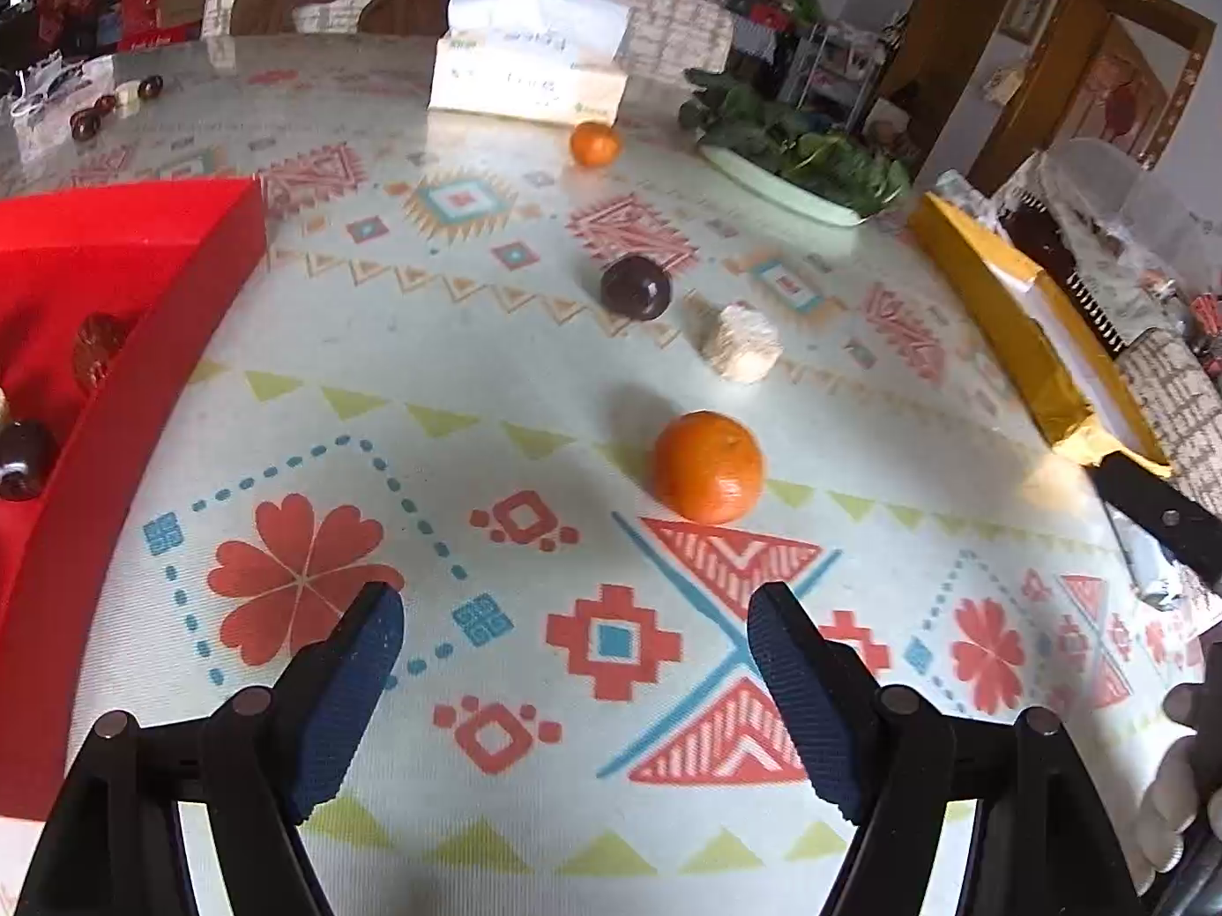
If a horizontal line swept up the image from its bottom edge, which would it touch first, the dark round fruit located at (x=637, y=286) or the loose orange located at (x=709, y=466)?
the loose orange
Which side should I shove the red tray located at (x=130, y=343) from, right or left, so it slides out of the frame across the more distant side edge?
left
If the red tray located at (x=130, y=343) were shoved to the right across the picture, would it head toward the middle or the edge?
the middle
